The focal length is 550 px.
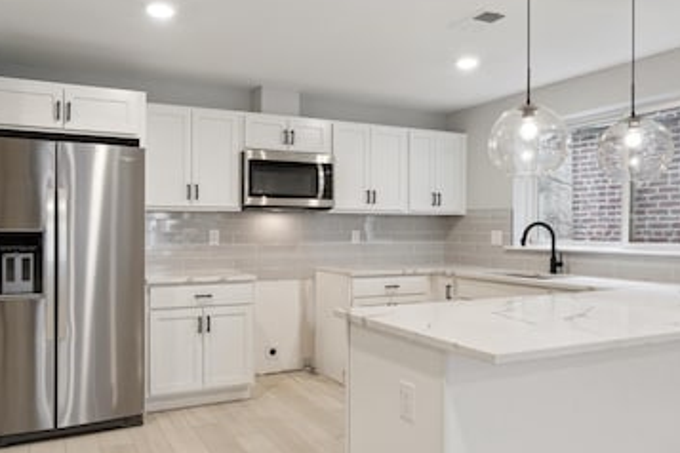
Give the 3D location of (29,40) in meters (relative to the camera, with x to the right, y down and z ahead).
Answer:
(-1.90, -1.13, 3.31)

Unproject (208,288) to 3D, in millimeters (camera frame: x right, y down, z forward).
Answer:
(-917, 429, 3807)

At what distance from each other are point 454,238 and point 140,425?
3285 millimetres

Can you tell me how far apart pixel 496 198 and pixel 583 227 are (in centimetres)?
81

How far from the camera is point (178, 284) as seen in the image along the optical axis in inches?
146

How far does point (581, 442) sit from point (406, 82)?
10.1 feet

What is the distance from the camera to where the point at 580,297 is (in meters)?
2.75

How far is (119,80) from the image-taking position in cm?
410

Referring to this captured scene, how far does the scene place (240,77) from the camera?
13.7 ft

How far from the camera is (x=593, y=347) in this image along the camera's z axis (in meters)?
1.73

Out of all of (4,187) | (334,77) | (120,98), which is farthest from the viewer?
(334,77)

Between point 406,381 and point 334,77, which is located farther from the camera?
point 334,77

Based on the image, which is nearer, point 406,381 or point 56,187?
point 406,381

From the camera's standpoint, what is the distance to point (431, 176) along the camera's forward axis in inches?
201

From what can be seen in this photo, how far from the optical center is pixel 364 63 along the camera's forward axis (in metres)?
3.88

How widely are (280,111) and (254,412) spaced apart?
2.35m

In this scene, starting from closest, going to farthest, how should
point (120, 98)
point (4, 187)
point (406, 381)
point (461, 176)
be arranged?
point (406, 381) → point (4, 187) → point (120, 98) → point (461, 176)

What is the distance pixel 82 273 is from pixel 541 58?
3.21 meters

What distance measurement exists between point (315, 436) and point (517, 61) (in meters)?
2.79

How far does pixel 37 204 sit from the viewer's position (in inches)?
120

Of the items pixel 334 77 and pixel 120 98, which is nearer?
pixel 120 98

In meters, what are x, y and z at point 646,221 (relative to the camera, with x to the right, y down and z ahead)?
(2.11, -0.03, 3.87)

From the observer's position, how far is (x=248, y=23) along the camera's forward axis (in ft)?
10.1
